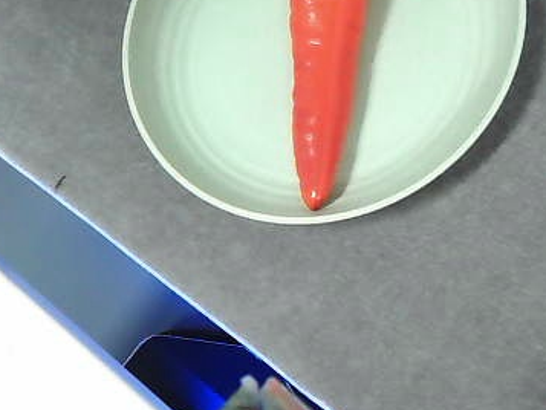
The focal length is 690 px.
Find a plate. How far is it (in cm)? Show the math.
Pixel: (207, 32)
Endpoints: (123, 63), (516, 63)
Size in pixels = 516 - 123 = 393 px
Physical size: about 19.5 cm
Depth = focal length * physical size / size in pixels = 690 * 19.5 / 393 = 34.2 cm
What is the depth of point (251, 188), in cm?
34.7
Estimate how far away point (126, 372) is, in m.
0.377
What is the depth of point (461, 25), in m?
0.342
